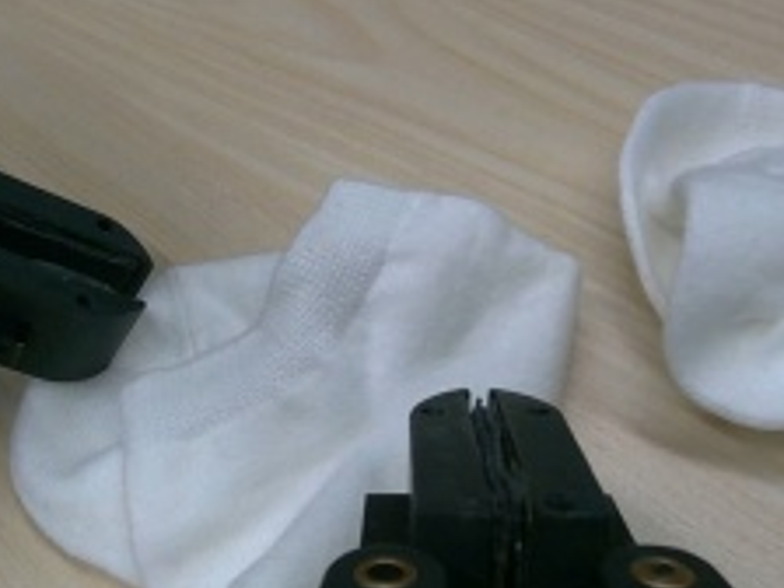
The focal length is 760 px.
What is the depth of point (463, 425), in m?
0.087
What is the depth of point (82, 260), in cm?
14.6
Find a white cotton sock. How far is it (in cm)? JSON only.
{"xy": [197, 463], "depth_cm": 13.0}
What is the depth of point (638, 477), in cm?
13.6
